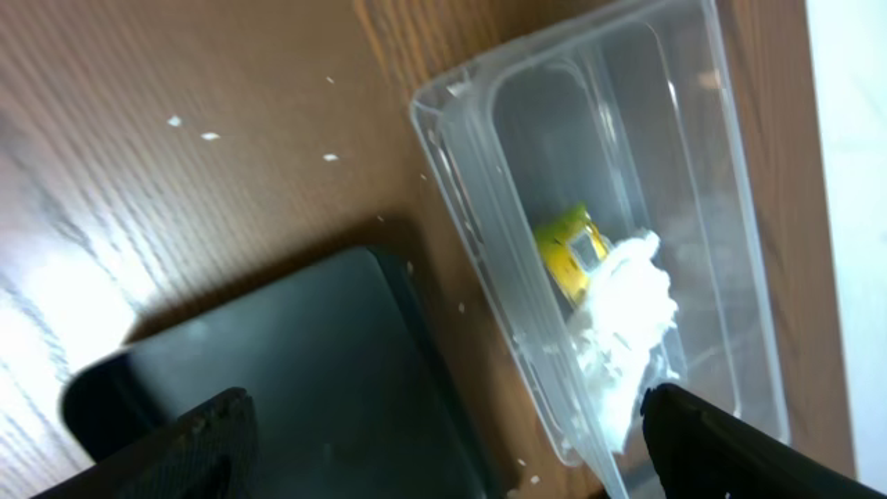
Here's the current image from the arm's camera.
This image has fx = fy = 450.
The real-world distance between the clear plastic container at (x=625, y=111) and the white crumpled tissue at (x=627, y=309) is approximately 140 mm.
